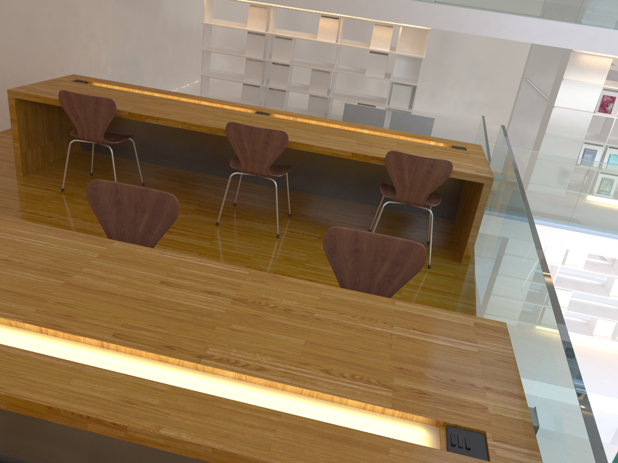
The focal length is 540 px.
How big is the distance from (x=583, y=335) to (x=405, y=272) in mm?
6730

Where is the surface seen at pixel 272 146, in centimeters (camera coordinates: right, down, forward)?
(-22, -51, 320)

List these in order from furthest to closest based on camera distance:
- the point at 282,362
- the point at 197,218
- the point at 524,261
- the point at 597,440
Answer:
the point at 197,218, the point at 524,261, the point at 282,362, the point at 597,440

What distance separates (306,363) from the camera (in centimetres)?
142

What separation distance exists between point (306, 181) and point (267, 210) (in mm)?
525

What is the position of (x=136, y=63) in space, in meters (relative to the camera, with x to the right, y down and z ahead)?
(-2.60, -2.53, 8.04)

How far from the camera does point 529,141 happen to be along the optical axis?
8.84 m

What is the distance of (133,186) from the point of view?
2.12m

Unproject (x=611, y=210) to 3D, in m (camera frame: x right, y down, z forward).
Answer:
(3.30, -0.23, 5.83)

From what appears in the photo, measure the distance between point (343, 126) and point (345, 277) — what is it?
2010mm

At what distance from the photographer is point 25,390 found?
121cm

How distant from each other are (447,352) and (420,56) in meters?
5.64

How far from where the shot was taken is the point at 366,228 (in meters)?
3.75

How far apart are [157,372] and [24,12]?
219 inches

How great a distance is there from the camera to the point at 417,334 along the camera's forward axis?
160 centimetres

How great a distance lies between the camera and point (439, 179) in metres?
3.10

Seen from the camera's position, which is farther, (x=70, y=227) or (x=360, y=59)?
(x=360, y=59)

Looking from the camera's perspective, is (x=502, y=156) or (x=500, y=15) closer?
(x=502, y=156)

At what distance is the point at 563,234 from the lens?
589cm

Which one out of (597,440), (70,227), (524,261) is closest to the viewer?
(597,440)

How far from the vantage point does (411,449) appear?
1198 millimetres

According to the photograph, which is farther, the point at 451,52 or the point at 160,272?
the point at 451,52

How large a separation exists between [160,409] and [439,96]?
10.4m
